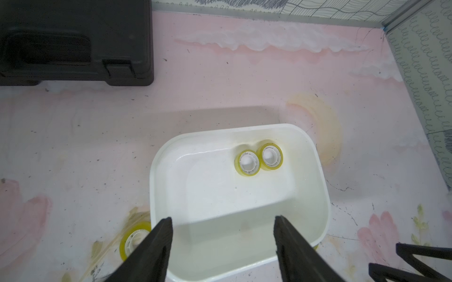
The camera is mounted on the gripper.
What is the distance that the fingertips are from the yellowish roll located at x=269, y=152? About 220 millimetres.
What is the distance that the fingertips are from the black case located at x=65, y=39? About 299 millimetres.
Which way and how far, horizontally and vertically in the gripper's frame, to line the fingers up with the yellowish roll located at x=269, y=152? Right 85 millimetres and down 69 millimetres.
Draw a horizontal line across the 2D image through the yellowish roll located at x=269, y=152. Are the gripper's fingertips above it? No.
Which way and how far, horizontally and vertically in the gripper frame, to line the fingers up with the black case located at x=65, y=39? Left 213 millimetres and up 102 millimetres.
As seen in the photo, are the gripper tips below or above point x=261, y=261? Above.
